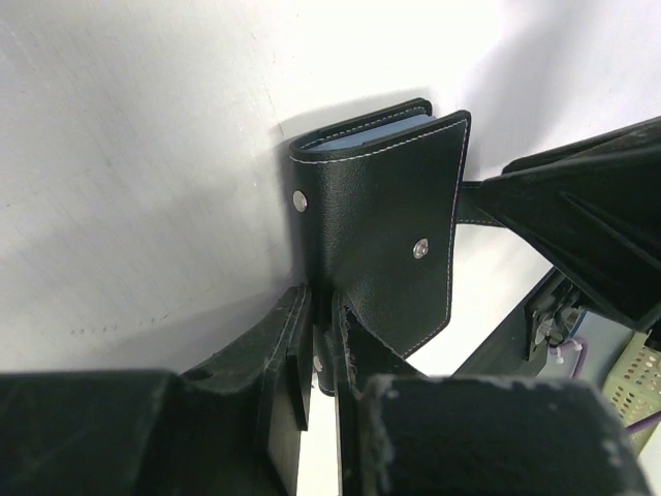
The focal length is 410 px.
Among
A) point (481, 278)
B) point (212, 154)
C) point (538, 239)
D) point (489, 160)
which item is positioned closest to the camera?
point (212, 154)

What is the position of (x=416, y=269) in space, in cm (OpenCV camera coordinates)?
(3.4, 0.7, 16.8)

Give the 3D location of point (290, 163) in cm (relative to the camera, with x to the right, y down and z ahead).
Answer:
(-1.4, -2.8, 12.9)

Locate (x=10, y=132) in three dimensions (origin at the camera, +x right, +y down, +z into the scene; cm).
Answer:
(-6.8, -2.5, 8.4)

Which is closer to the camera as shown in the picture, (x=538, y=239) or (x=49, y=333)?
(x=49, y=333)

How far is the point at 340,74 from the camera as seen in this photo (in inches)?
5.18

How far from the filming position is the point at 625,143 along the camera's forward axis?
5.96 inches

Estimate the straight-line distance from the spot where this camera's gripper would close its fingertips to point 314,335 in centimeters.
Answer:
1.6

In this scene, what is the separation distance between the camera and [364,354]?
0.277 feet

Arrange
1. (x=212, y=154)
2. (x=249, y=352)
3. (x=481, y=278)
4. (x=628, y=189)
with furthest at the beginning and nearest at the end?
(x=481, y=278)
(x=628, y=189)
(x=212, y=154)
(x=249, y=352)

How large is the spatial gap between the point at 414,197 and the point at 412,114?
0.032m

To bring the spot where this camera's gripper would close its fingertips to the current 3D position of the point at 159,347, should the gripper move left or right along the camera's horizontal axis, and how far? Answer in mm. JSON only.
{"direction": "left", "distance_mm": 50}

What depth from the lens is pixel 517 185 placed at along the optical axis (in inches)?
6.59

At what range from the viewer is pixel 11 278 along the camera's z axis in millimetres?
93

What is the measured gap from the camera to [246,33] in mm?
108

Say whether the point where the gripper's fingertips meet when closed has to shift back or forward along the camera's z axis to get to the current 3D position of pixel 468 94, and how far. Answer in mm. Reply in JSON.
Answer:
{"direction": "forward", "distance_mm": 29}

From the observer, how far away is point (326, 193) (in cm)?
12.4

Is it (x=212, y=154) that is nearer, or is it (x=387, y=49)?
(x=212, y=154)

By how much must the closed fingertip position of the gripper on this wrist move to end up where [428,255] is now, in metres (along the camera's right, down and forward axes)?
(0.044, -0.015, 0.021)

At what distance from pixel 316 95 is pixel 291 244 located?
0.166 feet

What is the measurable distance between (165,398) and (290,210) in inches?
4.29

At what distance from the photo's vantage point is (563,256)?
0.523ft

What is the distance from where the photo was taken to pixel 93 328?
0.109 meters

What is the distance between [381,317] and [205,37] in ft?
0.379

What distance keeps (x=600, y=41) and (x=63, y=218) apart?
0.295 metres

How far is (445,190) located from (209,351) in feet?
0.352
